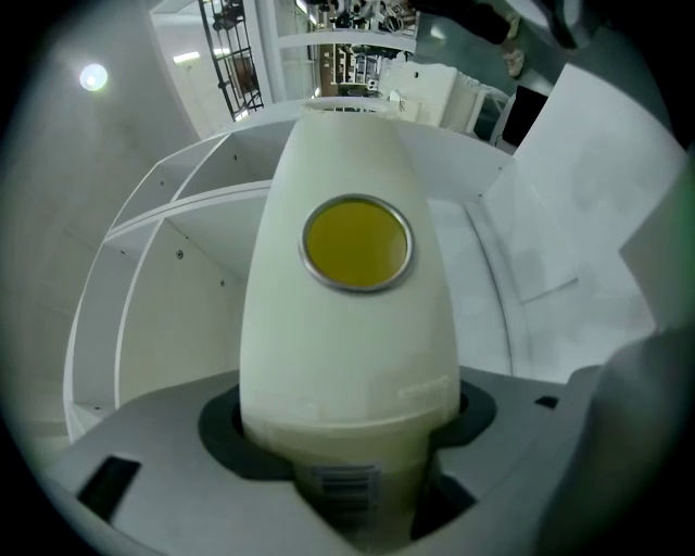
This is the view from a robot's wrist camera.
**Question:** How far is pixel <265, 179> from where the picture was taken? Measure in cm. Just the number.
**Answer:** 40.6

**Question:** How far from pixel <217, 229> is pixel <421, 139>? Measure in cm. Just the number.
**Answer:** 50.3

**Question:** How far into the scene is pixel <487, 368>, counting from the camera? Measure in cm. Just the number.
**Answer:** 31.4

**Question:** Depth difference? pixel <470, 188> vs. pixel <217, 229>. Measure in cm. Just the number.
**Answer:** 25.4

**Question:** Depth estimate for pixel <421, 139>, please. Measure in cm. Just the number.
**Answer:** 33.3

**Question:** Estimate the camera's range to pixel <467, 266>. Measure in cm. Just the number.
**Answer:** 42.6

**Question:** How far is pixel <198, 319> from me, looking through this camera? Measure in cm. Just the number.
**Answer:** 23.0

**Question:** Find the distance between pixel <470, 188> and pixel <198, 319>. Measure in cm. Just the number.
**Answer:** 83.8

